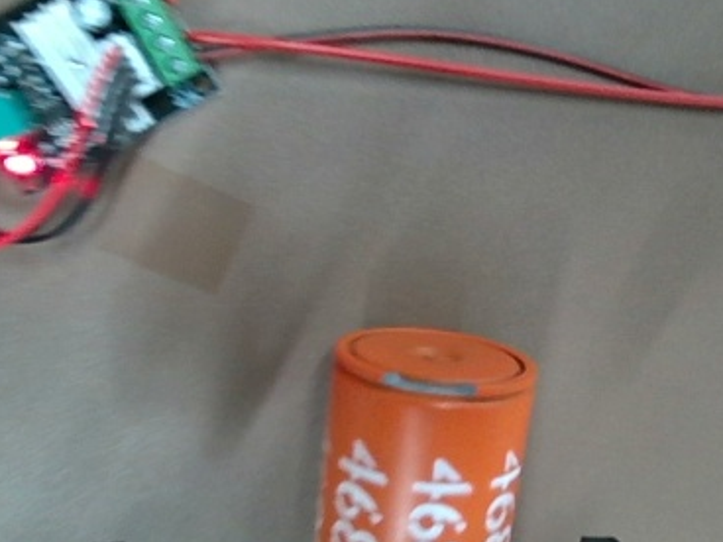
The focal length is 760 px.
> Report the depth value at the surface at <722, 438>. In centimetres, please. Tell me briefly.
It's roughly 20.1 centimeters from the lens.
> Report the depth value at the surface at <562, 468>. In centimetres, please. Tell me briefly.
It's roughly 19.8 centimeters from the lens.
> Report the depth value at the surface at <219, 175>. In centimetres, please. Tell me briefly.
It's roughly 17.7 centimeters from the lens.
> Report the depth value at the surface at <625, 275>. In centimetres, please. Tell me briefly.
It's roughly 19.0 centimeters from the lens.
